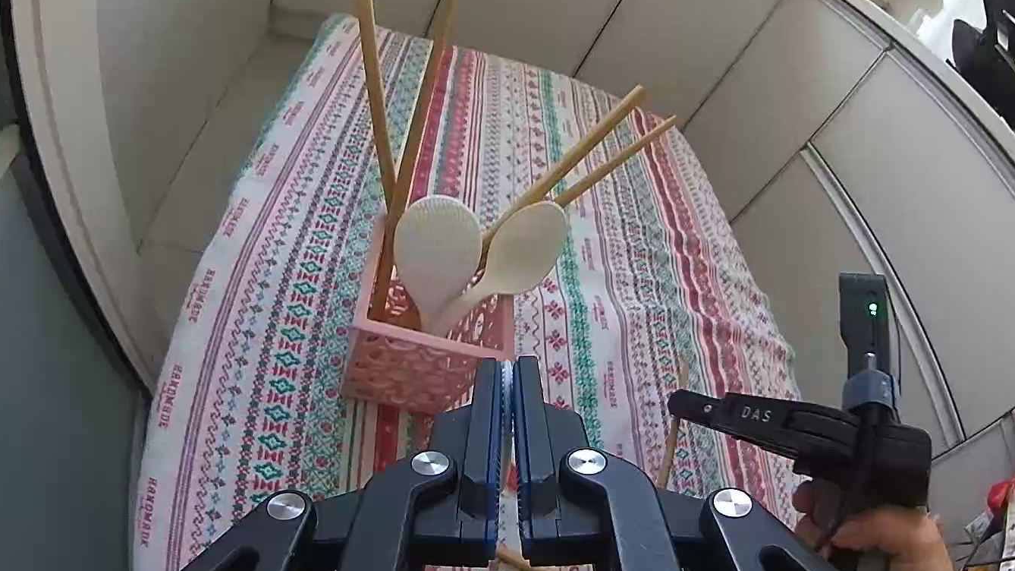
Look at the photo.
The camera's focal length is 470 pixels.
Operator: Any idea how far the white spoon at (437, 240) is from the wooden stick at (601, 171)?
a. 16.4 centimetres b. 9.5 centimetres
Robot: b. 9.5 centimetres
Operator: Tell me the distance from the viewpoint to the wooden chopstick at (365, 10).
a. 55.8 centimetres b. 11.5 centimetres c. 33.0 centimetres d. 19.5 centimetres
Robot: d. 19.5 centimetres
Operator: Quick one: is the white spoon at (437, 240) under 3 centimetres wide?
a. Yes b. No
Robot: b. No
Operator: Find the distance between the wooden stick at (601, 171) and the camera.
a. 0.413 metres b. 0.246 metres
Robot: b. 0.246 metres
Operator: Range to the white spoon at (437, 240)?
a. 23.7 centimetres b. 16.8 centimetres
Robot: a. 23.7 centimetres
